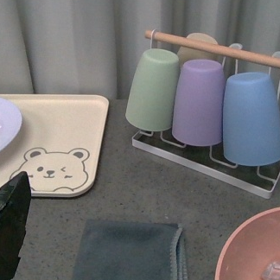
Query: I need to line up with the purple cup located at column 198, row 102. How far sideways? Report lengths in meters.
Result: It's 0.074m right.
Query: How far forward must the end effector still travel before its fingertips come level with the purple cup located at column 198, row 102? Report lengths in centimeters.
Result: Roughly 32.2cm ahead of the tips.
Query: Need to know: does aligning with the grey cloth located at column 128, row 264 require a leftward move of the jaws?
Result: yes
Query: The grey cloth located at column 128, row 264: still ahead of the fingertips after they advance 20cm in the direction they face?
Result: no
